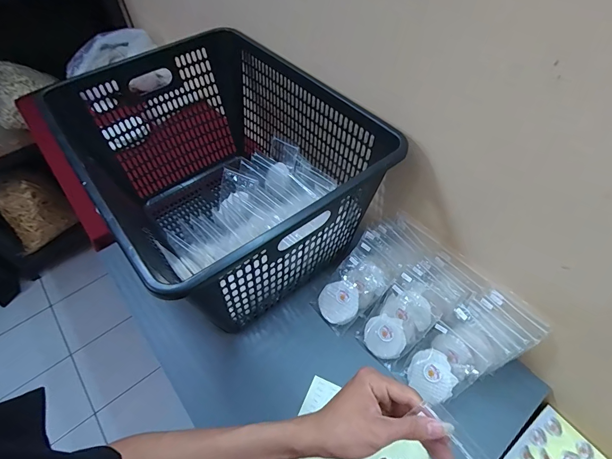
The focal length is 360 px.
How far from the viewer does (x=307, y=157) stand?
2.530 ft

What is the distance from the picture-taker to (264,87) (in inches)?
31.14

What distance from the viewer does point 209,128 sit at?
901mm

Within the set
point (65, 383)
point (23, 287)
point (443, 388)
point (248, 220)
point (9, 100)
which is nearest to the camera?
point (443, 388)

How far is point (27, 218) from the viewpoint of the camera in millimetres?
1724

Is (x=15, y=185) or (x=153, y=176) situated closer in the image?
(x=153, y=176)

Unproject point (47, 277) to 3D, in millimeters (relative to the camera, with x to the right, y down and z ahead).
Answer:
(-1329, 247, 1832)

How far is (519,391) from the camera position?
0.588 m

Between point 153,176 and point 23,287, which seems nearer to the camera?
point 153,176

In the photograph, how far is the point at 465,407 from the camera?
0.599m

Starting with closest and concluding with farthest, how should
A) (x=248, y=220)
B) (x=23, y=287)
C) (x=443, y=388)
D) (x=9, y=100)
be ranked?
(x=443, y=388) < (x=248, y=220) < (x=9, y=100) < (x=23, y=287)

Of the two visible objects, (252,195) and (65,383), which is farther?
(65,383)

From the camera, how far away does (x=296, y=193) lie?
754 mm

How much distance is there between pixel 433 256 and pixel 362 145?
233 millimetres

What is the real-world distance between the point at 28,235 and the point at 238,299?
5.874 ft

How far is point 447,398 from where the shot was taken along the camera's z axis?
1.881ft

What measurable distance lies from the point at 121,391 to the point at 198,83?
1.326 m

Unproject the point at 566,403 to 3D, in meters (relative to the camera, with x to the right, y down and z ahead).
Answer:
(0.479, 0.320, 0.656)

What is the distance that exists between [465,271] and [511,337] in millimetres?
120

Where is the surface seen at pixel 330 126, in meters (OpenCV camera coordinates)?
(0.046, -0.195, 0.676)

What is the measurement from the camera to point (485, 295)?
0.580 meters

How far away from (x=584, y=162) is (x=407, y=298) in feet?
1.362

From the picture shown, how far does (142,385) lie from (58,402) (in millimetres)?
321
